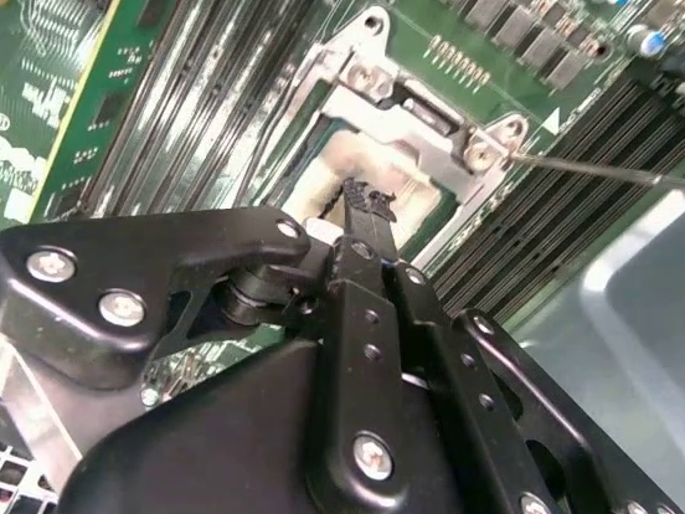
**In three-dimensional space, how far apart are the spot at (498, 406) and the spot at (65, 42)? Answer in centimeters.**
About 14.9 centimeters

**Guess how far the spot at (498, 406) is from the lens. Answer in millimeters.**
About 88 millimeters

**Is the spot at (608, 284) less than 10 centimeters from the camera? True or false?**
False

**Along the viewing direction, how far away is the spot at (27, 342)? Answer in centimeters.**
About 6.4 centimeters

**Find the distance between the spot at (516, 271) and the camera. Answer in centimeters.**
About 18.9 centimeters

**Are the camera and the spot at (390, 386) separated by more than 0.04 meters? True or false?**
True

